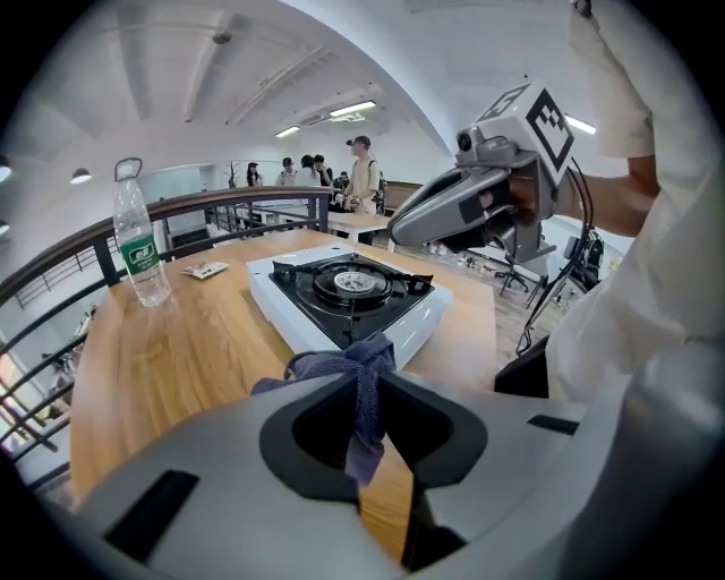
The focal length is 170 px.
Estimate how far from the lens the cloth near column 365, row 391 is.
100 millimetres
In three-dimensional space, how far apart are the cloth near column 365, row 391 and the stove near column 351, row 289?
172 millimetres
Which of these two is further from the camera: the spot at pixel column 431, row 267, the stove near column 351, row 289?
The spot at pixel column 431, row 267
